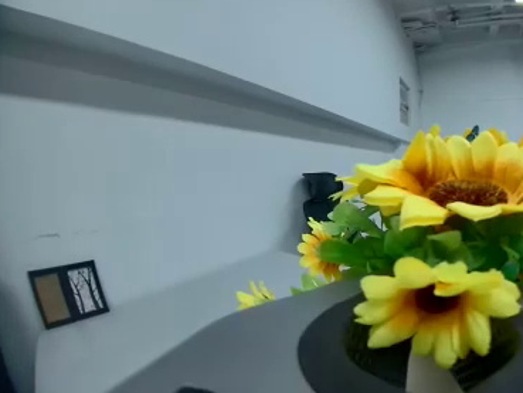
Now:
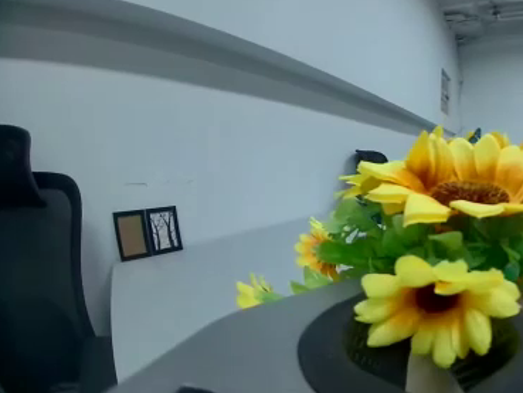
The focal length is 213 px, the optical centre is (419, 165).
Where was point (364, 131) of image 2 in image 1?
[317, 150]
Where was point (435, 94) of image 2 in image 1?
[394, 105]
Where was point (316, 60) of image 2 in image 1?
[243, 69]
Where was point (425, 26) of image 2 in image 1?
[380, 32]
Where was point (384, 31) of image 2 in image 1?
[332, 36]
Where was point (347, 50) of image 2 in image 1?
[285, 56]
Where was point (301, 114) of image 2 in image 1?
[229, 136]
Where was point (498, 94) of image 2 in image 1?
[459, 102]
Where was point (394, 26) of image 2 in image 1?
[344, 30]
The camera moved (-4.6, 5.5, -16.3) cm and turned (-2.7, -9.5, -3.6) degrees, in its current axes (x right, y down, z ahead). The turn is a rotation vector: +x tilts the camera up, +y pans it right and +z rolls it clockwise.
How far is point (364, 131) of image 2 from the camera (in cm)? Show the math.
Match in image 1: (317, 150)
Lens distortion: too large to triangulate
Estimated depth ≈ 143.9 cm
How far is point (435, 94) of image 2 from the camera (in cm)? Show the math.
Match in image 1: (394, 105)
Lens distortion: small
Without the rotation = (394, 105) rotated by (2.7, 9.5, 3.6) degrees = (433, 94)
Disparity in x = 433 − 435 = -2 px, too small to triangulate
Estimated depth ≈ 227.8 cm
